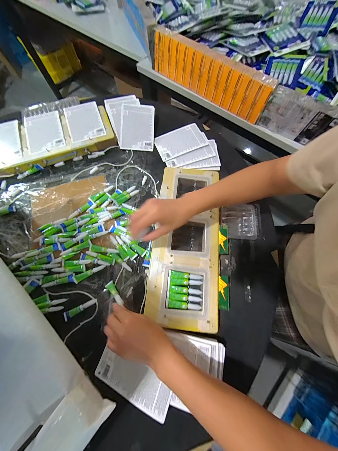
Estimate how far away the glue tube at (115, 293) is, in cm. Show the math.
Opposite edges: (108, 282), (122, 306)
Actual span ~ 6.6 cm
Span in the image = sqrt((122 - 108)**2 + (306 - 282)**2) = 28 px
Focal length ~ 160 px
Depth = focal length * actual span / span in the image = 160 * 6.6 / 28 = 37.7 cm
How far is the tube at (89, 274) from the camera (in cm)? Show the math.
Opposite edges: (73, 281), (105, 264)
Actual span ~ 9.4 cm
Span in the image = sqrt((105 - 73)**2 + (281 - 264)**2) = 36 px
Depth = focal length * actual span / span in the image = 160 * 9.4 / 36 = 41.8 cm
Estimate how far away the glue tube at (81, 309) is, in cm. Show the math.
Opposite edges: (64, 319), (96, 299)
Actual span ~ 9.2 cm
Span in the image = sqrt((96 - 64)**2 + (319 - 299)**2) = 38 px
Depth = focal length * actual span / span in the image = 160 * 9.2 / 38 = 38.7 cm
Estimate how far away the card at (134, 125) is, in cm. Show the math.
Opposite edges: (136, 104), (136, 150)
Actual span ~ 16.4 cm
Span in the image = 150 - 104 = 46 px
Depth = focal length * actual span / span in the image = 160 * 16.4 / 46 = 57.0 cm
